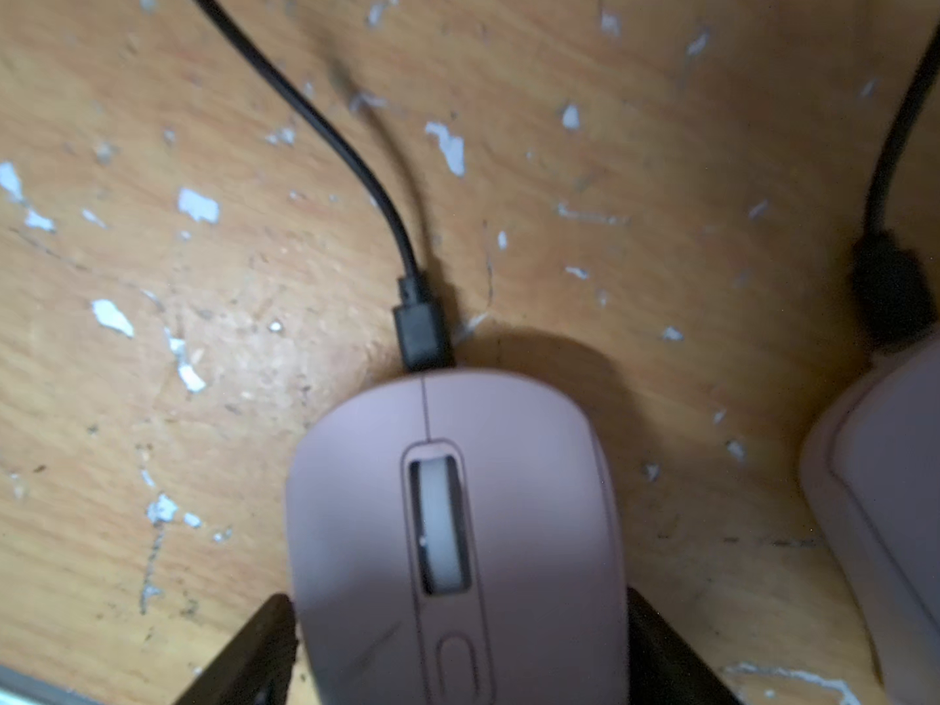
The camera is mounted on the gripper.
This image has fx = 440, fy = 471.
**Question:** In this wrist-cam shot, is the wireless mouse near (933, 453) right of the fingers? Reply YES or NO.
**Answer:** YES

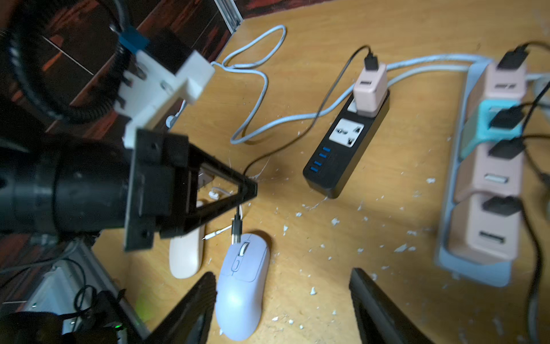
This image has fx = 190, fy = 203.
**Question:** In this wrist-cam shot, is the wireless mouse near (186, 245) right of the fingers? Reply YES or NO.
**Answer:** NO

